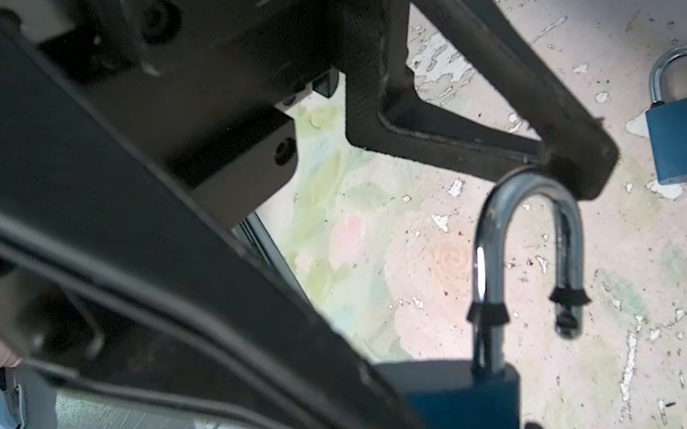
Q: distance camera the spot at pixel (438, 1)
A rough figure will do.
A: Somewhere near 4 in.
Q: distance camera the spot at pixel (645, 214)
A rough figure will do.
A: Somewhere near 10 in.
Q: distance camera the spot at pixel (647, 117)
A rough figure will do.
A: Somewhere near 9 in.
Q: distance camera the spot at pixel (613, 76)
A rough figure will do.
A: Somewhere near 10 in.
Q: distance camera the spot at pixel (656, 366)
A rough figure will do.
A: Somewhere near 9 in.
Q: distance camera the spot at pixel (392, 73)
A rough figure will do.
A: Somewhere near 4 in.
